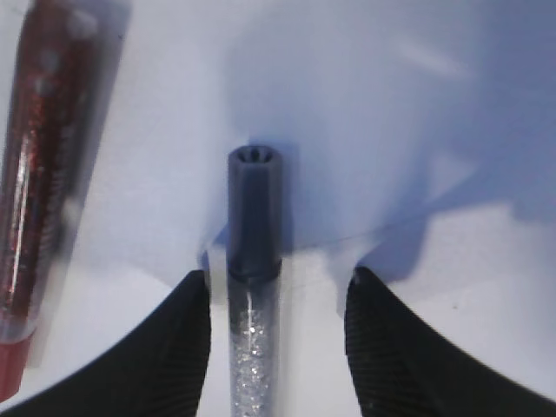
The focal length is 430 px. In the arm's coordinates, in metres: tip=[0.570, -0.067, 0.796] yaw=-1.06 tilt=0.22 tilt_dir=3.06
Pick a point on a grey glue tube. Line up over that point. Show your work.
Grey glue tube: pixel (254, 254)
Where the gripper would land: (275, 281)
Error right in the picture ~ -0.004 m
Error up in the picture ~ 0.020 m
Picture right, in the arm's axes = (cos(yaw), sin(yaw)) = (cos(-1.06), sin(-1.06)) = (0.489, -0.872)
Picture up, in the arm's axes = (-sin(yaw), cos(yaw)) = (0.872, 0.489)
Move = error right * picture right + error up * picture up = -0.004 * (0.489, -0.872) + 0.020 * (0.872, 0.489) = (0.015, 0.013) m
New position = tip + move = (0.570, -0.067) + (0.015, 0.013) = (0.585, -0.054) m
Length of the move = sqrt(0.015**2 + 0.013**2) = 0.01985 m
Lined up before moving (within 0.02 m)? 0.01985 < 0.02, so yes
